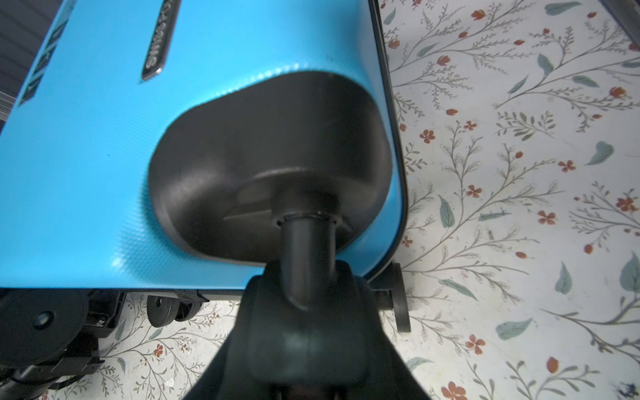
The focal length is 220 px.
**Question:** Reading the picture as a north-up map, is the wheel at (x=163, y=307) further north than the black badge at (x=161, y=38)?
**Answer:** No.

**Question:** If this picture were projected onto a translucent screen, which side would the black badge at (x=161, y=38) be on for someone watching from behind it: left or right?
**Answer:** Right.

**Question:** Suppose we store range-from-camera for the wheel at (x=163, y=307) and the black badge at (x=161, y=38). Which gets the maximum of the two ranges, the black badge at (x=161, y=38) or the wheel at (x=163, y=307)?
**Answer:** The wheel.

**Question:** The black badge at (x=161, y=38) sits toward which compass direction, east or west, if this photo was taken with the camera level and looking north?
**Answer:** West.

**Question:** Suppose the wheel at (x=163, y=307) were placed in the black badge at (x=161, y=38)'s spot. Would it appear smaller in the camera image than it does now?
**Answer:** No.

